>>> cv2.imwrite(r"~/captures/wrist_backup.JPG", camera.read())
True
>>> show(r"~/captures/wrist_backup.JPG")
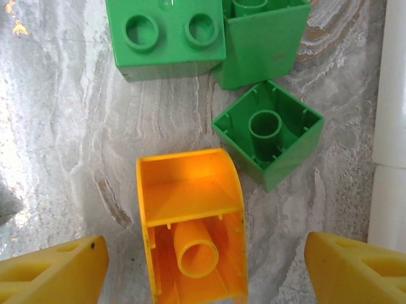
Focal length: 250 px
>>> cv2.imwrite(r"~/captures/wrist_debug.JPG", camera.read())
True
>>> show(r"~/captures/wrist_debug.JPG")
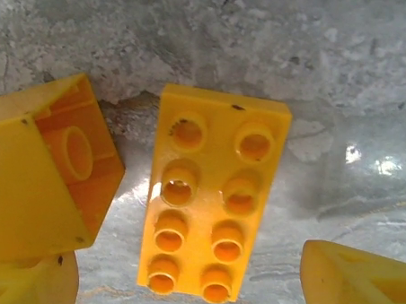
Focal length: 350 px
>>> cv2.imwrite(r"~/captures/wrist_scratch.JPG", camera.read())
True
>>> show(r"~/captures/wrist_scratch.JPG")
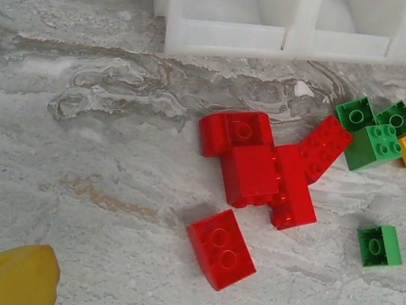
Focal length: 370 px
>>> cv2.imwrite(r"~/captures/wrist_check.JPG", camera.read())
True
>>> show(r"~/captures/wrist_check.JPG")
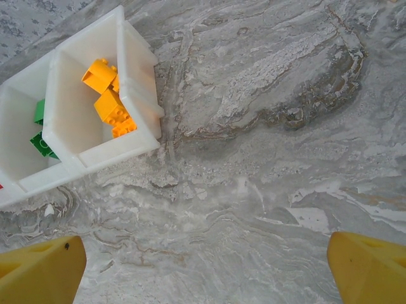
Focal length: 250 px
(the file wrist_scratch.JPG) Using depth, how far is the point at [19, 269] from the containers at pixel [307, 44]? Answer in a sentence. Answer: The containers at pixel [307, 44] lie at a distance from the point at [19, 269] of about 30.0 cm.
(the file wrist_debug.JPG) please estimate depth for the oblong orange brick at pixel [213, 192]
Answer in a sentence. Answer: The camera's distance to the oblong orange brick at pixel [213, 192] comes out to 9.4 cm.
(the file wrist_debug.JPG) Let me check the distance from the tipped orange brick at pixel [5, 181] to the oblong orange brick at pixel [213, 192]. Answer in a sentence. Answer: The segment joining the tipped orange brick at pixel [5, 181] and the oblong orange brick at pixel [213, 192] has a length of 4.9 cm.
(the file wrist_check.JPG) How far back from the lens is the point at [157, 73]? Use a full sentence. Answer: The camera's distance to the point at [157, 73] comes out to 35.5 cm.
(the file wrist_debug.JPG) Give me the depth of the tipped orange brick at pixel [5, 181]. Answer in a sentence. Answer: From the lens, the tipped orange brick at pixel [5, 181] is about 6.9 cm away.
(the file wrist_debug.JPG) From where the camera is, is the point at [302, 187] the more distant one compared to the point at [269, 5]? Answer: Yes.
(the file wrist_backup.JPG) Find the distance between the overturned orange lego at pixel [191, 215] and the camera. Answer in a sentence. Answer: The overturned orange lego at pixel [191, 215] is at a depth of 7.4 cm.
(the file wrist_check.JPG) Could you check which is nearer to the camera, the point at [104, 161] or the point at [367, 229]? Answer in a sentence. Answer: Of the point at [104, 161] and the point at [367, 229], the lower depth value goes to the point at [367, 229].
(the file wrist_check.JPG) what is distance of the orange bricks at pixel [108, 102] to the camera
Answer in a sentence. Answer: The range from the camera to the orange bricks at pixel [108, 102] is 32.8 cm.
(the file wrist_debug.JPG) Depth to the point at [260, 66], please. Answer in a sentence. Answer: Looking through the camera, the point at [260, 66] is about 8.8 cm away.
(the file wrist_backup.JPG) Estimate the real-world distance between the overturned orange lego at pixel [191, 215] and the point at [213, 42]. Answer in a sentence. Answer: The overturned orange lego at pixel [191, 215] and the point at [213, 42] sit about 5.0 cm from each other.
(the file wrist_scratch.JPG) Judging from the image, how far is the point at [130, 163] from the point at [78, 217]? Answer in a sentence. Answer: distance from the point at [130, 163] to the point at [78, 217] is roughly 5.2 cm
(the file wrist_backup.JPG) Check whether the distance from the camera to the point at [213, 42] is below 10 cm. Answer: Yes.
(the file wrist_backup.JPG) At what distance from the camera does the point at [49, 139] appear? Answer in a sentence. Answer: The z-distance from the camera to the point at [49, 139] is 10.0 cm.
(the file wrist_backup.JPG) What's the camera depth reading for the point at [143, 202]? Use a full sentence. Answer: The camera's distance to the point at [143, 202] comes out to 7.3 cm.
